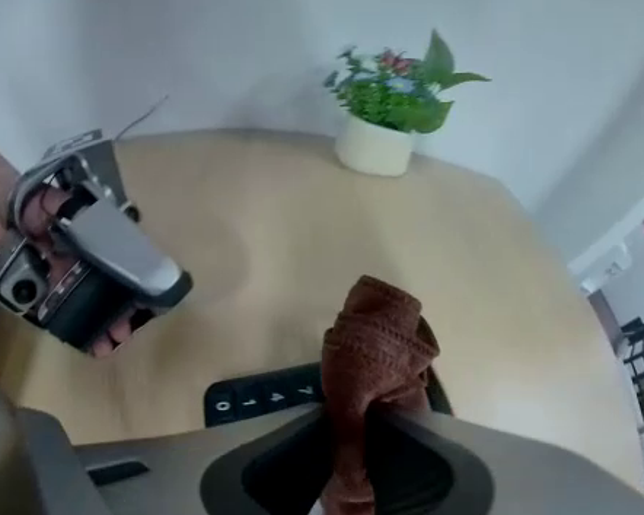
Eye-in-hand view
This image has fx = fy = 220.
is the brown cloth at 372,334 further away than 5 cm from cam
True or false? true
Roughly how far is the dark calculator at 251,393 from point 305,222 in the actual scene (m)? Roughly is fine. Close to 0.18 m.
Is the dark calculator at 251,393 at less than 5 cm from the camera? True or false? false
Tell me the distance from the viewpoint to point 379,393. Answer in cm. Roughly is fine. 8 cm from the camera.
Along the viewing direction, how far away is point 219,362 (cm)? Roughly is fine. Its depth is about 15 cm.
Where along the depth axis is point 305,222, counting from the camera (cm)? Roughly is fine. The camera is 25 cm from point 305,222.
